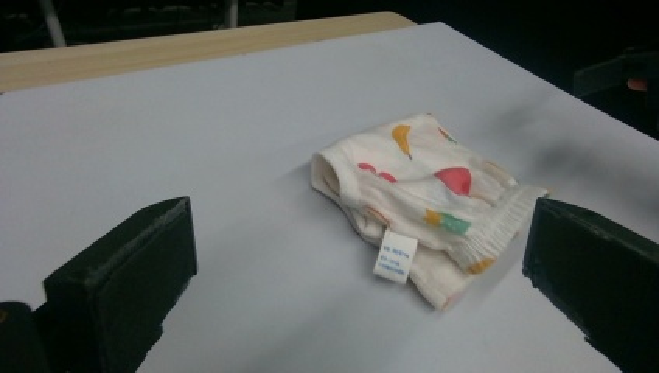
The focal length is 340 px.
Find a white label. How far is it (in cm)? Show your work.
Position in the image: (395, 255)
Endpoints: (388, 278), (402, 235)
Apparent span = √((402 - 388)² + (278 - 235)²) = 45 px
Actual span ≈ 2.7 cm
Depth = focal length · actual span / apparent span = 340 · 2.7 / 45 = 20.4 cm
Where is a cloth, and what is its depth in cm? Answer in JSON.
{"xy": [423, 190], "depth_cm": 23.2}
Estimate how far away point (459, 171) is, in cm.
25.0
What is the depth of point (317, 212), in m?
0.23
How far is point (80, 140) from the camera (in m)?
0.23
